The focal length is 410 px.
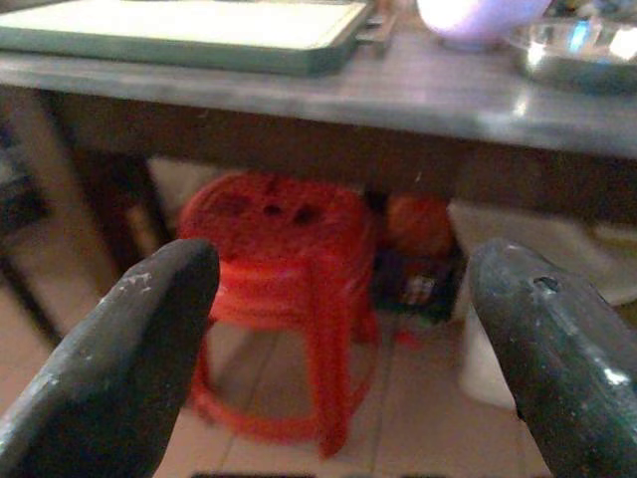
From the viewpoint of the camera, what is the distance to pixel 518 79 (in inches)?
13.40

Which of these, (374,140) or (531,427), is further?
(374,140)

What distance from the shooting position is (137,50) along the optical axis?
343 millimetres

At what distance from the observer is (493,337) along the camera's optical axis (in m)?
0.089

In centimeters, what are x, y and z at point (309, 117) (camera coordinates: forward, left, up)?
(30.1, 1.2, 9.1)

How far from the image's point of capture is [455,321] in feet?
3.321

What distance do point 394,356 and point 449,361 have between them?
0.415 ft

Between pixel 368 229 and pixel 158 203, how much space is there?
61.5 centimetres

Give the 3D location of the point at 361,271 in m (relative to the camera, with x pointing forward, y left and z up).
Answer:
(0.602, -0.055, -0.049)

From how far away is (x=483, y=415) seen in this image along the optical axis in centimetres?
84.8

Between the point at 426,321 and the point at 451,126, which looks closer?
the point at 451,126

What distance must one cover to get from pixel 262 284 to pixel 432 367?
22.68 inches

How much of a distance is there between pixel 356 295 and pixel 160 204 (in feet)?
2.092

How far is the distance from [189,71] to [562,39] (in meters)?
0.341

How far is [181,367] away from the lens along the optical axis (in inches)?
3.01

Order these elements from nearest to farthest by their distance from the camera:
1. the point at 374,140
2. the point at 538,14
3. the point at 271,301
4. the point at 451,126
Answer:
1. the point at 451,126
2. the point at 374,140
3. the point at 538,14
4. the point at 271,301

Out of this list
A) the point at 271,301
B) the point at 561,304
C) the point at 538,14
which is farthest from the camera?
the point at 271,301

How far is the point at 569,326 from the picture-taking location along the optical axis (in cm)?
6.6

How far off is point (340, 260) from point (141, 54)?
13.02 inches

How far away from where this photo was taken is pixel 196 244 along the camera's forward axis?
0.091 metres

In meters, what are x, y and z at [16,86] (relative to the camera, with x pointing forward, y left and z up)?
(0.382, 0.296, 0.146)

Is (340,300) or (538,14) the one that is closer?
(538,14)

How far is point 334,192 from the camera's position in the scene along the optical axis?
64.4 centimetres
